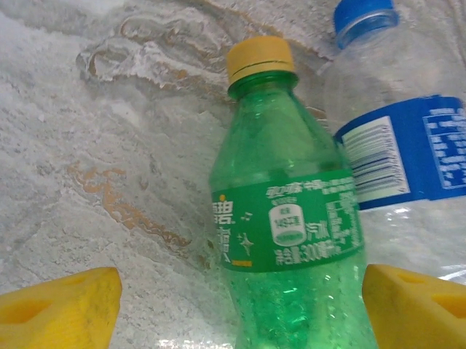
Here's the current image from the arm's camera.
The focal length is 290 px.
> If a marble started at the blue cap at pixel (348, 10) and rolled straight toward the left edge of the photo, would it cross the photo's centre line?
Yes
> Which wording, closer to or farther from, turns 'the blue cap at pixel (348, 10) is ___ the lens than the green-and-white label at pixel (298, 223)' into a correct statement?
Farther from
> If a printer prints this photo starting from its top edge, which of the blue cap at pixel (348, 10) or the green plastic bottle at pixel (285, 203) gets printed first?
The blue cap
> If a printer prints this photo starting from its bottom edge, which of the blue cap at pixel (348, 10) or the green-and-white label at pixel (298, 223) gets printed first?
The green-and-white label
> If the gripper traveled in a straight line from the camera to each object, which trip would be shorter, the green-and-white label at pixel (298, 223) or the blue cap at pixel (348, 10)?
The green-and-white label
